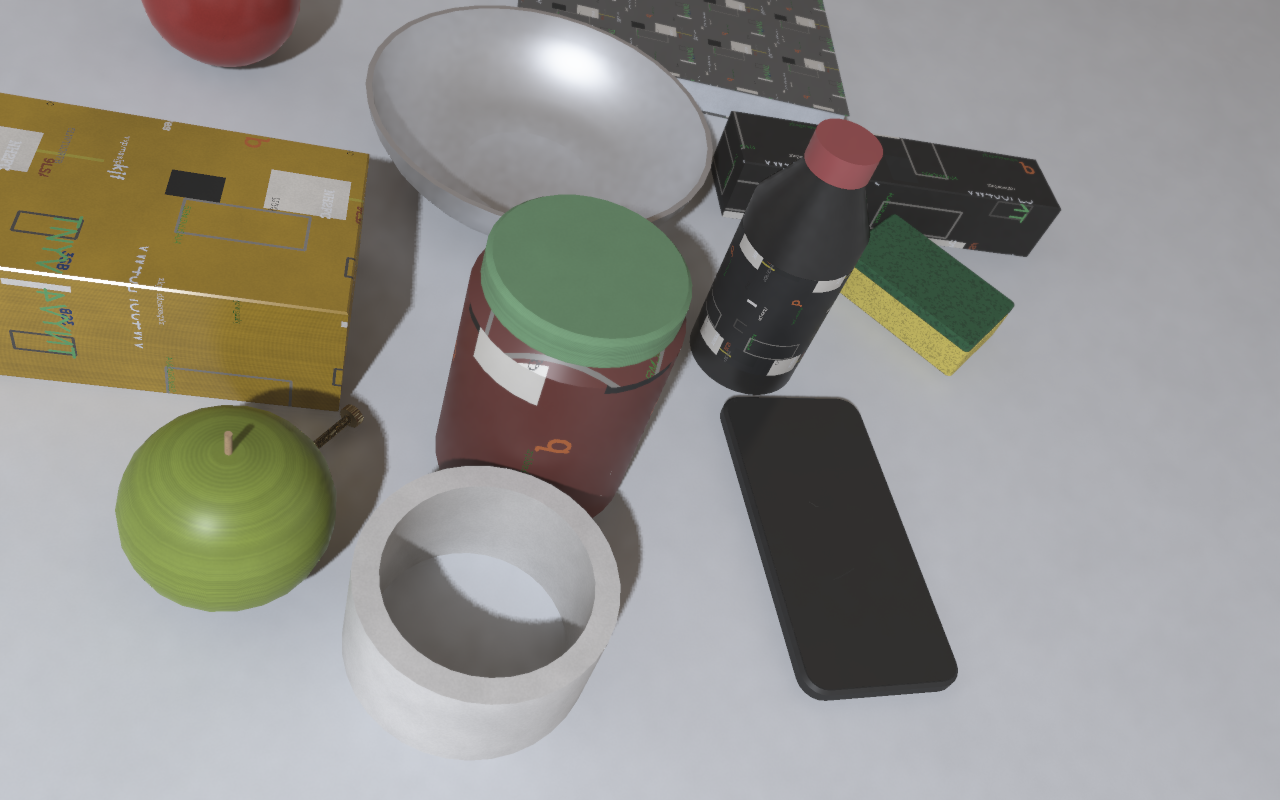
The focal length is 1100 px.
Query: Please tell me the depth of point (932, 213) as seen from the camera. No need to be exact. Answer in a sentence.
Result: The depth of point (932, 213) is 25 in.
Query: What's the depth to the box @ (903, 184)? No need to be exact. Answer in a sentence.
Result: The box @ (903, 184) has a depth from the camera of 24 in.
Query: Relative to the camera, is the bowl @ (533, 115) nearer than the bolt @ (346, 419)? True or false?
Result: False.
Query: Which sits further from the lens, point (462, 285) or point (282, 262)? Answer in a sentence.
Result: In terms of distance to the camera, between point (282, 262) and point (462, 285) the larger belongs to point (462, 285).
Query: Tell which is farther away: point (833, 552) or point (321, 540). Answer in a sentence.
Result: Of point (833, 552) and point (321, 540), the more distant from the viewpoint is point (833, 552).
Query: If you stretched a string from the bowl @ (533, 115) straight to the box @ (903, 184), how long would it be? No need to be exact. Answer in a sentence.
Result: The vector from the bowl @ (533, 115) to the box @ (903, 184) has a length of 8 in.
